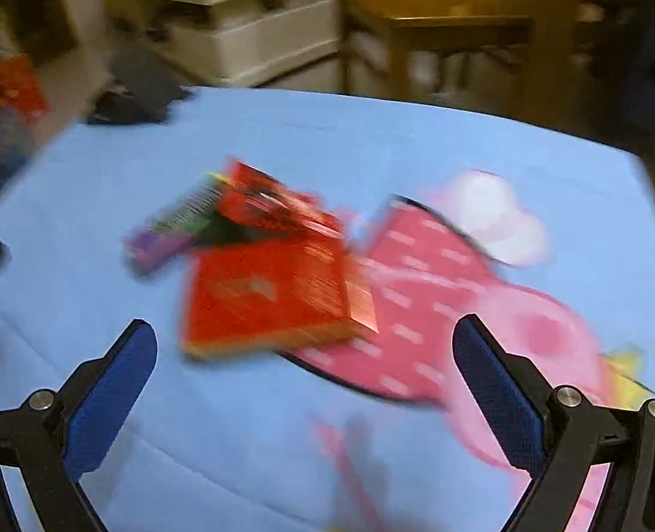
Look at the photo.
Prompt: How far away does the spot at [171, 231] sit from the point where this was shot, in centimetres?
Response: 20.8

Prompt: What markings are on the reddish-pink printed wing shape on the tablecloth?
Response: It is scattered with short, pale pink dashes.

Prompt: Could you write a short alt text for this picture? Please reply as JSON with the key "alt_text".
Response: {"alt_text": "Blurry view past two gripper fingers of colourful packages on a light blue tablecloth with a pink cartoon print."}

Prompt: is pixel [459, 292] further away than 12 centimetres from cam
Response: Yes.

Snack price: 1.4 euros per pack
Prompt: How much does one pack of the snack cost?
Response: One pack of the snack costs 1.4 euros.

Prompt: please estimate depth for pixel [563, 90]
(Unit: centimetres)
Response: 58.1

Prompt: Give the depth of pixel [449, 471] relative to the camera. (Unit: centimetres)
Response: 13.7

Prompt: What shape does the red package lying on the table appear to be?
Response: It looks like a flat rectangular box.

